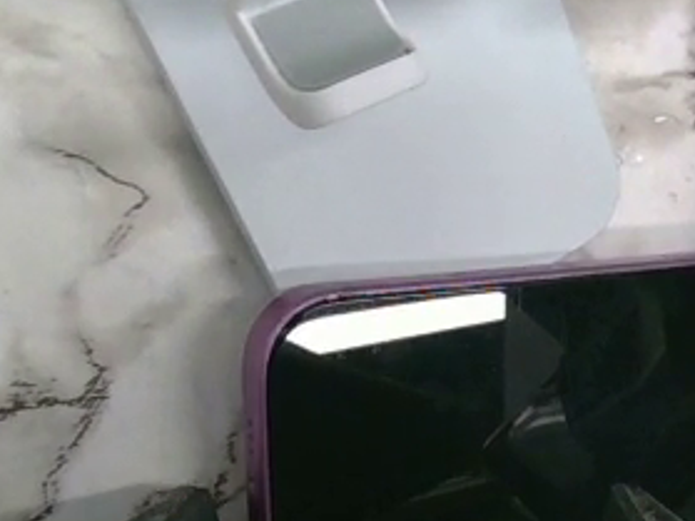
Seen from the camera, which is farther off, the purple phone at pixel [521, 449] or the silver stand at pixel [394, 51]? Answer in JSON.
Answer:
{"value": "purple phone"}
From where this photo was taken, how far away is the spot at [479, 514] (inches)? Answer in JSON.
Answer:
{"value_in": 6.3}
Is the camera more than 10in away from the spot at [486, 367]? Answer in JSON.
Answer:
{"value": false}
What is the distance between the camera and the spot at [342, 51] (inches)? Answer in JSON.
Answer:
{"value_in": 4.3}
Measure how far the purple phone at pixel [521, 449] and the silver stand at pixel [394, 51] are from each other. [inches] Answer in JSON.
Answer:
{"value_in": 3.1}
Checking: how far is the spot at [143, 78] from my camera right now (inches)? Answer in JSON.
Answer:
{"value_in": 5.8}
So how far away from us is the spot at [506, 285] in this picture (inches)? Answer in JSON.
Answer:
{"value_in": 6.2}
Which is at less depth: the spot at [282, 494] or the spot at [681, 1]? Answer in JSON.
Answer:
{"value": "spot at [282, 494]"}
